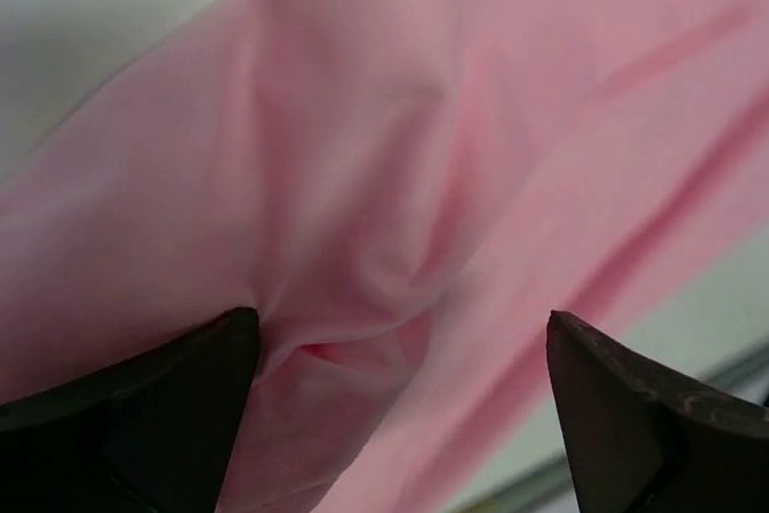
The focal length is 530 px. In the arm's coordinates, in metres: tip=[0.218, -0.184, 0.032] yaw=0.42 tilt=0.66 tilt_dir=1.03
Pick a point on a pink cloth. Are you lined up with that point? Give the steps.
Pink cloth: pixel (420, 143)
Spot straight below the gripper: (381, 304)
Error right in the image ≈ 0.015 m
Error up in the image ≈ 0.046 m
Image right, in the arm's axes = (cos(yaw), sin(yaw)) = (cos(0.42), sin(0.42)) = (0.913, 0.408)
Image up, in the arm's axes = (-sin(yaw), cos(yaw)) = (-0.408, 0.913)
Move = error right * image right + error up * image up = 0.015 * (0.913, 0.408) + 0.046 * (-0.408, 0.913) = (-0.005, 0.048) m
New position = tip + move = (0.218, -0.184) + (-0.005, 0.048) = (0.213, -0.136) m
Length of the move = sqrt((-0.005)^2 + 0.048^2) = 0.048 m
Lined up (within 0.02 m)? 0.048 >= 0.02, so no
